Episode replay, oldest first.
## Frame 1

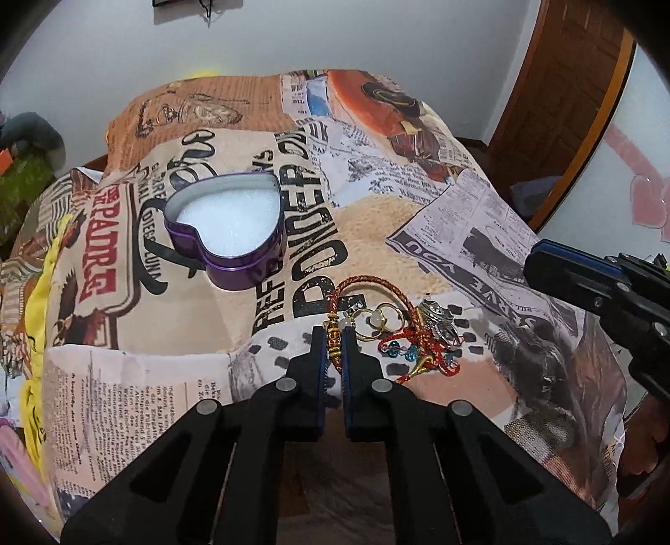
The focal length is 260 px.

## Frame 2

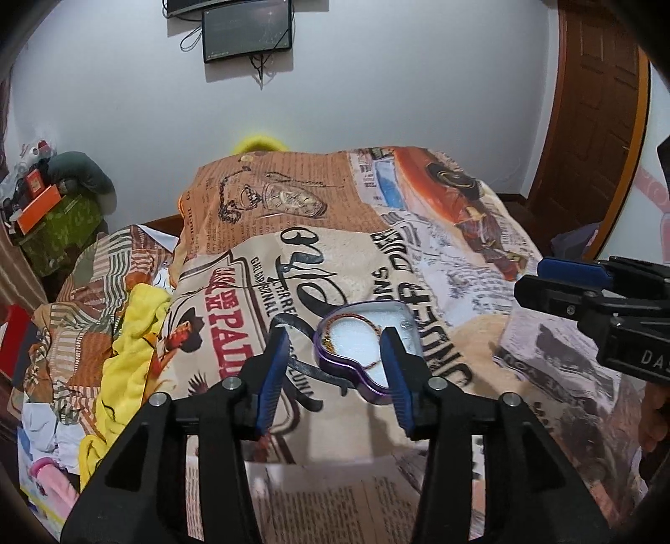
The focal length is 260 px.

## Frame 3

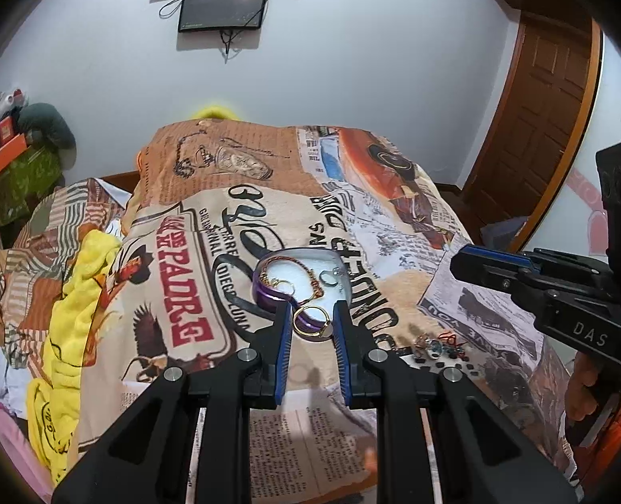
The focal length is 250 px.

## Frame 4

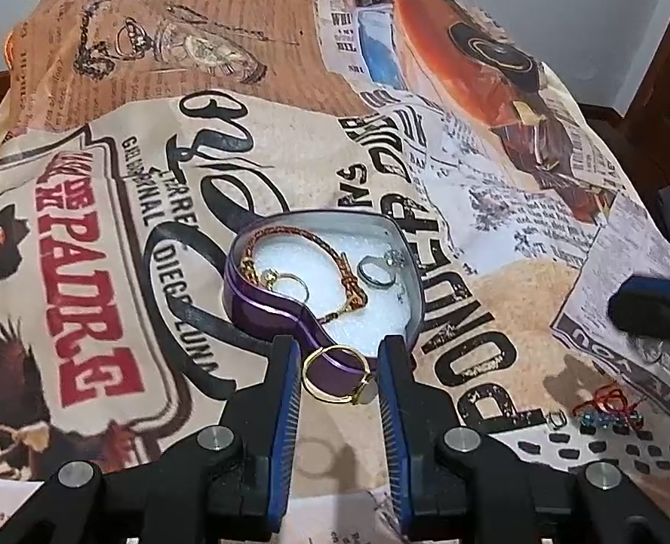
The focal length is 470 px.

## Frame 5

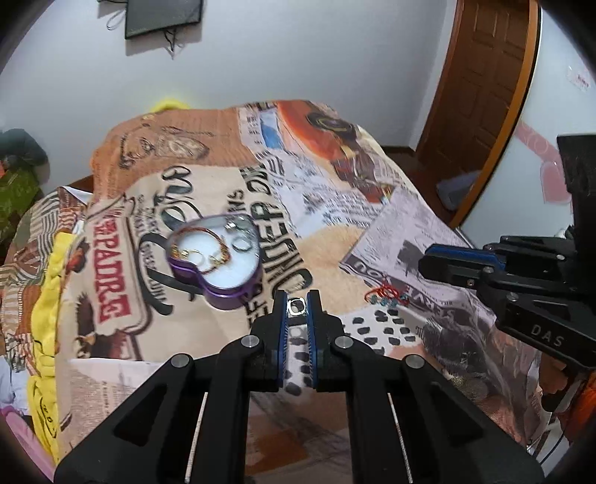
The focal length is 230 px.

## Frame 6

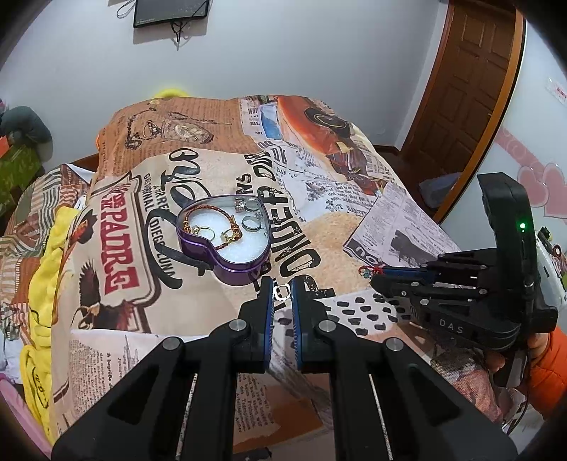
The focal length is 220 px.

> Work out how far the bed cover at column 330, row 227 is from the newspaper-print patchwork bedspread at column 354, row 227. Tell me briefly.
About 4.2 cm apart.
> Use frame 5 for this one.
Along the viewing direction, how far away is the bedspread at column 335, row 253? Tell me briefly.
Close to 23.8 cm.
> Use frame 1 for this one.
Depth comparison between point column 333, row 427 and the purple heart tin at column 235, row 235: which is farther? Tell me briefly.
The purple heart tin at column 235, row 235 is further away.
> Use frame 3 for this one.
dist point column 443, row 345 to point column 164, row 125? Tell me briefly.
The distance is about 145.2 cm.
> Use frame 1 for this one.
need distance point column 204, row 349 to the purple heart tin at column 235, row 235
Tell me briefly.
Somewhere around 8.3 cm.
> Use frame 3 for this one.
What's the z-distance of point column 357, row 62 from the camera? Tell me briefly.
It's roughly 106.3 cm from the lens.
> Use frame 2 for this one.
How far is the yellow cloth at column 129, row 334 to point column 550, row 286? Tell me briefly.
Roughly 49.8 cm.
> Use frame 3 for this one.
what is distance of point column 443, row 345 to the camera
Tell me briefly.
About 20.7 cm from the camera.
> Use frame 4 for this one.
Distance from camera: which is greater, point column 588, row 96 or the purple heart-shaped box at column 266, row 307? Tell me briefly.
Point column 588, row 96 is the more distant one.
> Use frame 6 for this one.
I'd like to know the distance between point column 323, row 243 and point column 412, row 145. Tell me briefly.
Straight line: 215.0 cm.
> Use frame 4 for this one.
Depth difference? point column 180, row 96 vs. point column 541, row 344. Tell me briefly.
Point column 180, row 96 is 14.1 cm farther back.
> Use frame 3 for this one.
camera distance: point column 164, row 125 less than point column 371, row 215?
no
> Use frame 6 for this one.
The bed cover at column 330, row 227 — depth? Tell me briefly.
About 24.6 cm.
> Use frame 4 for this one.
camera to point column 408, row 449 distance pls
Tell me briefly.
Around 8.3 cm.
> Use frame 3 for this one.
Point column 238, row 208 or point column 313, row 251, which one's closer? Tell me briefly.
Point column 313, row 251, I think.
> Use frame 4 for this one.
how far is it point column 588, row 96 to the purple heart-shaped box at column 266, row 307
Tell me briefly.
Straight line: 222.7 cm.
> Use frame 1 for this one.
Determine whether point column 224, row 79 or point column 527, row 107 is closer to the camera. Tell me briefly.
Pretty sure it's point column 224, row 79.
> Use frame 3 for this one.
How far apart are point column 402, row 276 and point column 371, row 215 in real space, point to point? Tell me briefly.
Estimated: 18.5 cm.
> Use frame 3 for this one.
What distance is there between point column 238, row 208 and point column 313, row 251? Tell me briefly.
Approximately 14.6 cm.
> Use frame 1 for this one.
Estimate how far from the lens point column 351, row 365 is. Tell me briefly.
I'd estimate 9.3 cm.
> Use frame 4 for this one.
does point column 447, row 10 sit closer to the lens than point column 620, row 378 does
no
